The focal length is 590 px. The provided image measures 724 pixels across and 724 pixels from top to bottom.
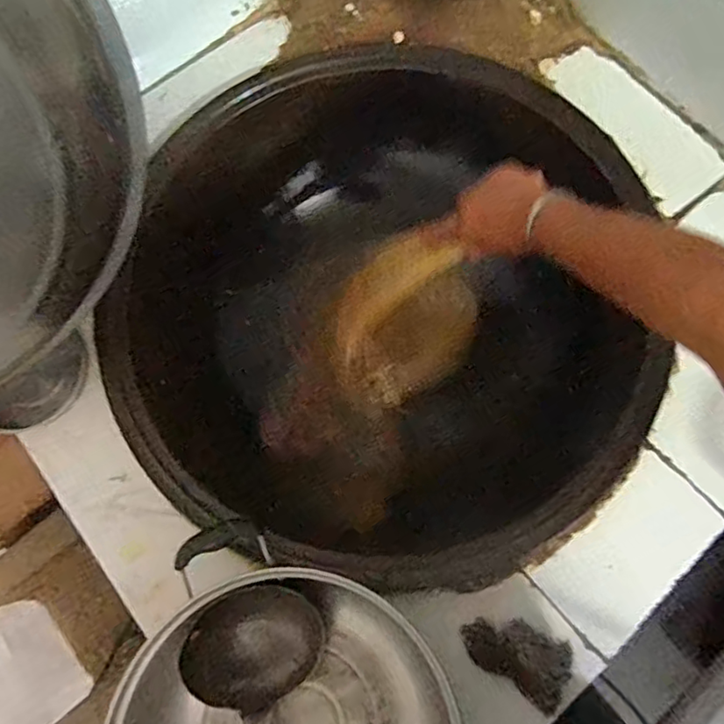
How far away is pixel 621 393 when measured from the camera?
1.877ft

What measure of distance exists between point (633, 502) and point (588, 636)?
0.409 ft

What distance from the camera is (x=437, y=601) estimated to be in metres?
0.528

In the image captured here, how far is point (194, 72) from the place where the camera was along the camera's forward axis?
0.693 metres

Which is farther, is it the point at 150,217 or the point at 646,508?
the point at 150,217

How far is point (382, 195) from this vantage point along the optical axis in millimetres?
691

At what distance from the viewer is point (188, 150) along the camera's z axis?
64.6cm

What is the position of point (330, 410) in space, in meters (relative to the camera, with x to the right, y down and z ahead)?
(-0.036, 0.055, 0.696)

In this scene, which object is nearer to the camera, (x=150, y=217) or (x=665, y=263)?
(x=665, y=263)

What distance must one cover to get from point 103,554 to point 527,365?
47.1 cm

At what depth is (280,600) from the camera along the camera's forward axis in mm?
533

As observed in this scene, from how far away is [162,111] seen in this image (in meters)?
0.675

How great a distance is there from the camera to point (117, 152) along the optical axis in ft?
1.650

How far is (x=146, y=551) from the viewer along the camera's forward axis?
56.5 centimetres

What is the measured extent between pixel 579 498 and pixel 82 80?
1.813 ft

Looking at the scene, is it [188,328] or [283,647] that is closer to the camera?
[283,647]

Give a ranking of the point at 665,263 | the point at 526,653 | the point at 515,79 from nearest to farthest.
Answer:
the point at 665,263 → the point at 526,653 → the point at 515,79

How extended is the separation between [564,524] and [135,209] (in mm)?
499

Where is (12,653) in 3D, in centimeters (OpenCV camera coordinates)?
(-69.4, 57.7, 125.7)

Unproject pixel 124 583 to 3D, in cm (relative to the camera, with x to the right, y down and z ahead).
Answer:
(-21.4, 19.9, 56.1)

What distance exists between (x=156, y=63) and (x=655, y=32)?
565 mm

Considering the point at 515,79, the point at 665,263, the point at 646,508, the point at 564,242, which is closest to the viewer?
the point at 665,263

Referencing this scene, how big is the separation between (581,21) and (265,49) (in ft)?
1.240
